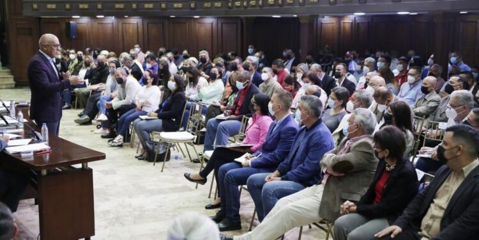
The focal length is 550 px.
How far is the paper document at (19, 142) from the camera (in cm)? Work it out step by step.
Endpoints: (7, 143), (31, 140)
Real size: about 23.5 cm
Apparent size = sqrt((31 - 7)^2 + (143 - 140)^2) = 24 px
Distance from the camera = focal length * real size / apparent size = 550 * 23.5 / 24 = 538.5 cm
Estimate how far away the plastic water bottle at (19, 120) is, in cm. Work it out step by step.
Endpoints: (19, 110), (20, 128)
Real size: about 21.2 cm
Apparent size = sqrt((20 - 19)^2 + (128 - 110)^2) = 18 px
Distance from the camera = focal length * real size / apparent size = 550 * 21.2 / 18 = 647.8 cm
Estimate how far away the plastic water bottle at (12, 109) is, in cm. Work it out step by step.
Endpoints: (12, 100), (12, 116)
Real size: about 21.6 cm
Apparent size = 116 - 100 = 16 px
Distance from the camera = focal length * real size / apparent size = 550 * 21.6 / 16 = 742.5 cm
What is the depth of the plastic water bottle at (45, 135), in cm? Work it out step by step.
Endpoints: (44, 123), (45, 143)
Real size: about 20.9 cm
Apparent size = sqrt((45 - 44)^2 + (143 - 123)^2) = 20 px
Distance from the camera = focal length * real size / apparent size = 550 * 20.9 / 20 = 574.8 cm
